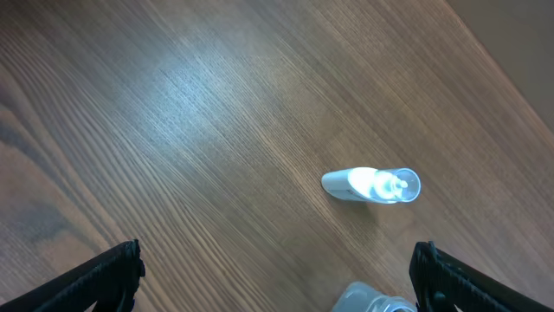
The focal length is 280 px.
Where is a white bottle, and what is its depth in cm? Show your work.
Position in the image: (364, 183)
Edge pixels: (370, 201), (371, 168)
Span in pixels = sqrt((371 - 370)**2 + (201 - 168)**2) = 33 px
Real span ~ 3.3 cm
Depth = focal length * real span / span in pixels = 280 * 3.3 / 33 = 28.0 cm
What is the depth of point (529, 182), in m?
0.439
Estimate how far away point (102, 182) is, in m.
0.331
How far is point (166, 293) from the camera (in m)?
0.328
